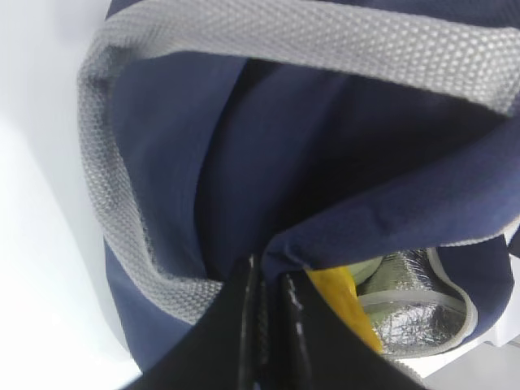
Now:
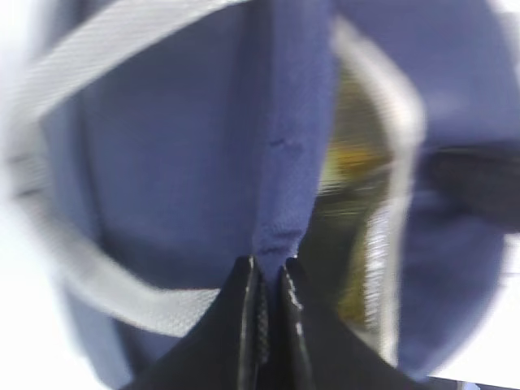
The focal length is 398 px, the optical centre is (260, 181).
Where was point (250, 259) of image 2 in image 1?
on the gripper
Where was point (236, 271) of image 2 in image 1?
on the gripper
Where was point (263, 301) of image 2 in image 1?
on the gripper
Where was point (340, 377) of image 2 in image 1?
on the gripper
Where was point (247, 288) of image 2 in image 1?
on the gripper
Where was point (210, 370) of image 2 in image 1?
on the gripper
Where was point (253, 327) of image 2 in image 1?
on the gripper
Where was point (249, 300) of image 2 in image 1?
on the gripper
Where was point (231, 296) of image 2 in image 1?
on the gripper
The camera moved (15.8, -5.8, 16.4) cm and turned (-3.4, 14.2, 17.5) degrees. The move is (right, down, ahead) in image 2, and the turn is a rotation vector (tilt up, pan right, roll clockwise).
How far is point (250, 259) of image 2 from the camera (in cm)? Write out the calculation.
In image 1: it moves with the camera, so can't triangulate
Depth ≈ 11.2 cm
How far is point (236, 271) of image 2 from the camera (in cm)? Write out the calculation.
In image 1: it moves with the camera, so can't triangulate
Depth ≈ 10.5 cm
